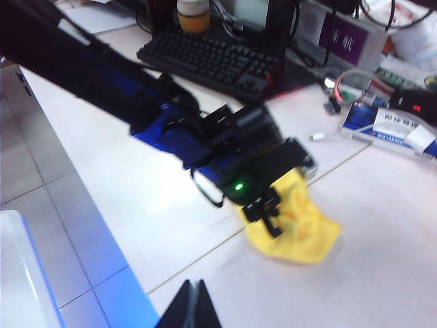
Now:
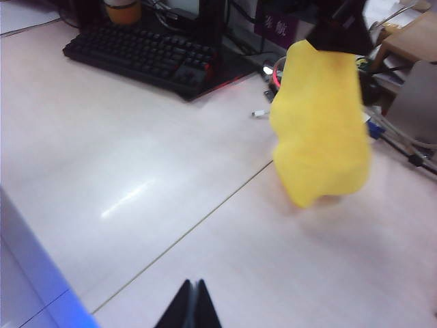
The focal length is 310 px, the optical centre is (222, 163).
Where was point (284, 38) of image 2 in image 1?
[350, 52]
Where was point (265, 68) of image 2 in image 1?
[327, 81]
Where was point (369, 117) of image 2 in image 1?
[434, 137]
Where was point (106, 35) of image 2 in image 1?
[177, 41]
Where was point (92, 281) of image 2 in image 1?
[149, 264]
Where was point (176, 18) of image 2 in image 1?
[242, 28]
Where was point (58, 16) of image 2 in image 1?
[134, 22]
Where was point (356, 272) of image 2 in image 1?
[409, 295]
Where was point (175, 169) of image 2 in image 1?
hidden
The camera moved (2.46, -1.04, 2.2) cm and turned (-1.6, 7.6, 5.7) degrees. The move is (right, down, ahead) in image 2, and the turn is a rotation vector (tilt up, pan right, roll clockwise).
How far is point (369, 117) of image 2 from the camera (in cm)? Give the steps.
Match in image 1: (434, 137)
Lens distortion: small
With the camera's turn undone = (434, 137) rotated by (1.6, -7.6, -5.7) degrees = (375, 113)
Disparity in x = 375 − 369 = 6 px, too small to triangulate
Estimated depth ≈ 61.5 cm
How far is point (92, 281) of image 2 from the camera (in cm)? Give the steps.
Match in image 1: (149, 264)
Lens distortion: small
With the camera's turn undone = (149, 264) rotated by (1.6, -7.6, -5.7) degrees = (115, 267)
Disparity in x = 115 − 92 = 23 px
Pixels from centre = 115 − 222 = -107 px
Depth = (focal length × move right − pixels from centre × move ahead) ÷ disparity = (310 × 2.46 − (-107) × 2.2) ÷ 23 = (762.6 − (-235.4)) ÷ 23 = 998 ÷ 23 = 43.4 cm
